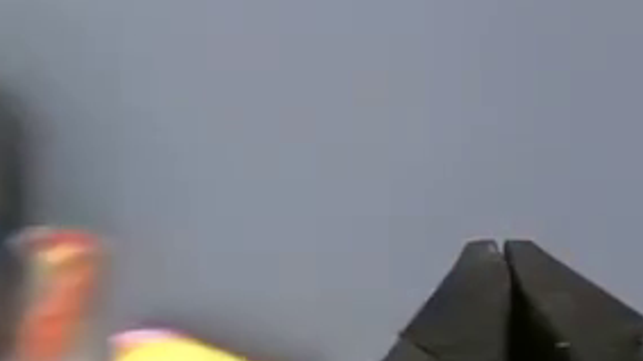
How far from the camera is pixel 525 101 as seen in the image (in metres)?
0.267

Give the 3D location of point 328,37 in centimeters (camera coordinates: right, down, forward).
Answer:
(0.3, -5.5, 28.2)

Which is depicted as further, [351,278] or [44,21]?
[44,21]

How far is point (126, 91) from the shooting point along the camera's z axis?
30.0 centimetres

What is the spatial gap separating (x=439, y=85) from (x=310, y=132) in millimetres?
53

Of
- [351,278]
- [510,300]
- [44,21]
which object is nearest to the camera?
[510,300]

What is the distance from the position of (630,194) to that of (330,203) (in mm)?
112

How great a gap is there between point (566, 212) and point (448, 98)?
61 mm

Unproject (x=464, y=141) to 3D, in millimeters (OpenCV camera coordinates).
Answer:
(54, -15, 272)

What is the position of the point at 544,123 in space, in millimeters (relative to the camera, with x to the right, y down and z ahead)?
(83, -21, 266)

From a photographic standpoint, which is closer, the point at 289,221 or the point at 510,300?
the point at 510,300

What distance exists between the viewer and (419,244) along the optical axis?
0.909 feet

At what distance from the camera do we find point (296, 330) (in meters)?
0.288

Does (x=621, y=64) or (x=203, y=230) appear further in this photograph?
(x=203, y=230)

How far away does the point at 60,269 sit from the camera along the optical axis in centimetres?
29.8

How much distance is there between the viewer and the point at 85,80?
30.4cm

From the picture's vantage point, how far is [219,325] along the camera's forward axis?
294 millimetres

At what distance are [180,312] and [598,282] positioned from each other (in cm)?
16.0

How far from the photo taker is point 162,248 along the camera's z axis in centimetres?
29.9

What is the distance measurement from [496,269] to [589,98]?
192mm

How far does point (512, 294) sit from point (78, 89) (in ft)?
0.832

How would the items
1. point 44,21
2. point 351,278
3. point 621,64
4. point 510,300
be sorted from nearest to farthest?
point 510,300 < point 621,64 < point 351,278 < point 44,21

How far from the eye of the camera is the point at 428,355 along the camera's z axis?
70mm
